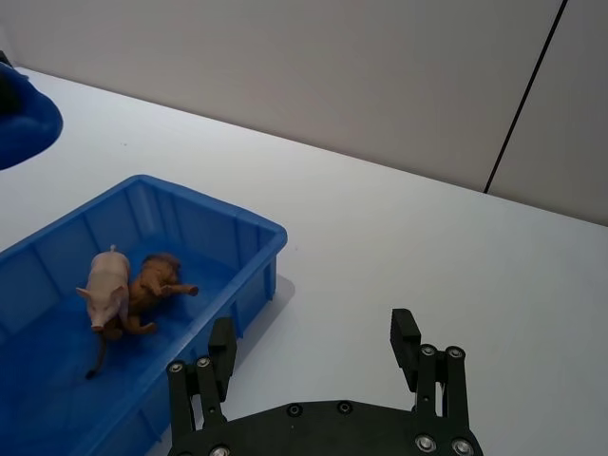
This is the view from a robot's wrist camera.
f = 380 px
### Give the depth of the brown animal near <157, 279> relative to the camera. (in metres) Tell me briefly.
The depth of the brown animal near <157, 279> is 0.316m.

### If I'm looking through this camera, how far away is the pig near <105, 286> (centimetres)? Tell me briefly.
Seen from the camera, the pig near <105, 286> lies at a depth of 27.3cm.

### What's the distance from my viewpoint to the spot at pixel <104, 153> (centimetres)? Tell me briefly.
The z-distance from the camera to the spot at pixel <104, 153> is 54.4cm.

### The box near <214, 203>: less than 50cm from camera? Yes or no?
Yes.

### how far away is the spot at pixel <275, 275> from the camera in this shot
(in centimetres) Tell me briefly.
From the lens, the spot at pixel <275, 275> is about 37.5cm away.

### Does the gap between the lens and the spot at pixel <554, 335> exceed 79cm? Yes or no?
No.

